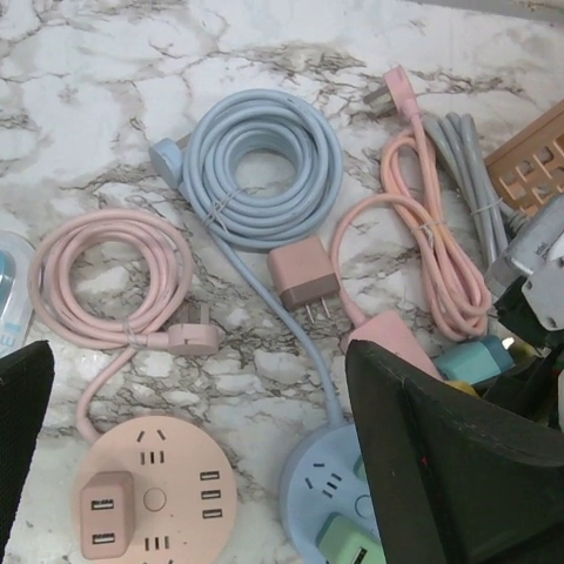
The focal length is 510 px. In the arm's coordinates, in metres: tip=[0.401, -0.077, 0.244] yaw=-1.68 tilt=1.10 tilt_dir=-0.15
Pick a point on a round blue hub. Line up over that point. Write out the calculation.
Round blue hub: at (327, 494)
Spot straight below the gripper: (188, 383)
Error right in the image ≈ 0.093 m
Error up in the image ≈ -0.074 m
Image right, in the arm's axes = (cos(yaw), sin(yaw)) = (cos(-1.68), sin(-1.68)) = (-0.109, -0.994)
Image up, in the arm's axes = (-sin(yaw), cos(yaw)) = (0.994, -0.109)
Move = error right × image right + error up × image up = 0.093 × (-0.109, -0.994) + (-0.074) × (0.994, -0.109) = (-0.084, -0.084) m
New position = tip + move = (0.401, -0.077) + (-0.084, -0.084) = (0.317, -0.161) m
Length of the move = √((-0.084)² + (-0.084)²) = 0.119 m
Already lined up (within 0.02 m)? 0.119 ≥ 0.02, so no
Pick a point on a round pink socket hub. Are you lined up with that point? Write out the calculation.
Round pink socket hub: at (154, 498)
Spot straight below the gripper: (188, 383)
Error right in the image ≈ -0.022 m
Error up in the image ≈ -0.076 m
Image right, in the arm's axes = (cos(yaw), sin(yaw)) = (cos(-1.68), sin(-1.68)) = (-0.109, -0.994)
Image up, in the arm's axes = (-sin(yaw), cos(yaw)) = (0.994, -0.109)
Move = error right × image right + error up × image up = -0.022 × (-0.109, -0.994) + (-0.076) × (0.994, -0.109) = (-0.073, 0.030) m
New position = tip + move = (0.401, -0.077) + (-0.073, 0.030) = (0.328, -0.047) m
Length of the move = √((-0.073)² + 0.030²) = 0.079 m
Lined up (within 0.02 m)? 0.079 ≥ 0.02, so no
